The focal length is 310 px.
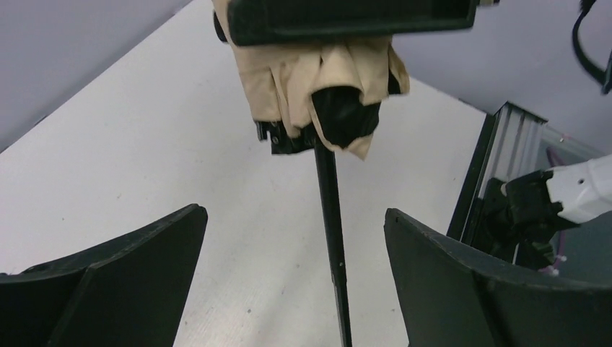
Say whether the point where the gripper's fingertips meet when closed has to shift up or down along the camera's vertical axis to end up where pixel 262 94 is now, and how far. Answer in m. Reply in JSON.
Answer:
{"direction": "up", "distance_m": 0.050}

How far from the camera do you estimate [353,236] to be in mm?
510

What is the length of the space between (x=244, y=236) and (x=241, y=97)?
0.276m

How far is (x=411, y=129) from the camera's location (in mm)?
625

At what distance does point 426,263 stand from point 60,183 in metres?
0.583

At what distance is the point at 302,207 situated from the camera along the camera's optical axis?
0.523m

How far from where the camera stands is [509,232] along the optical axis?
19.28 inches

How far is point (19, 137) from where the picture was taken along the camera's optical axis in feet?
1.736

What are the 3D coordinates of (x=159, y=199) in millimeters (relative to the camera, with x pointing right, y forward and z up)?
(-234, 501, -35)

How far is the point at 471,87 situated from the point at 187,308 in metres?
0.709

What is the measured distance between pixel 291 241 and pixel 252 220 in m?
0.071

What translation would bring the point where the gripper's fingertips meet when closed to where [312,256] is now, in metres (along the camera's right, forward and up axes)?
(0.019, 0.339, -0.107)

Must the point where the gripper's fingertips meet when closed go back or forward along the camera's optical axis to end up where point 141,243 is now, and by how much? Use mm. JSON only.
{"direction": "back", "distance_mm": 56}

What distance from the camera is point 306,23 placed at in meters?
0.102

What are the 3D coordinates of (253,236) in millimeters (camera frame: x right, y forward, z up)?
(-80, 492, -92)

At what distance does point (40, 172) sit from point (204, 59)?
0.353 m

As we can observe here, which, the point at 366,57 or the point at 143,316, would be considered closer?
the point at 143,316

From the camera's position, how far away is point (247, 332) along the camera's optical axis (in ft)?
1.413

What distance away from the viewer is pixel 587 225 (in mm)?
572

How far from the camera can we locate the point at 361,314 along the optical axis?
1.505 ft

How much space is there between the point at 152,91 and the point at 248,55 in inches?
21.95

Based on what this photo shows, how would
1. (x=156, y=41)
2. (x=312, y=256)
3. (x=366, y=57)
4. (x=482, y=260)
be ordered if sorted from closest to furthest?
1. (x=482, y=260)
2. (x=366, y=57)
3. (x=312, y=256)
4. (x=156, y=41)

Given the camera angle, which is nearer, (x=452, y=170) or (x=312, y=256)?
(x=312, y=256)

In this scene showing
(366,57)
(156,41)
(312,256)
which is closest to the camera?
(366,57)

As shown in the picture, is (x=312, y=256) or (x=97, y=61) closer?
(x=312, y=256)

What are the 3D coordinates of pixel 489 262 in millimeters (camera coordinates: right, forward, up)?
(50, 83, -23)

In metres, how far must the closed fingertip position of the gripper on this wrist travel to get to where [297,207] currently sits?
0.375
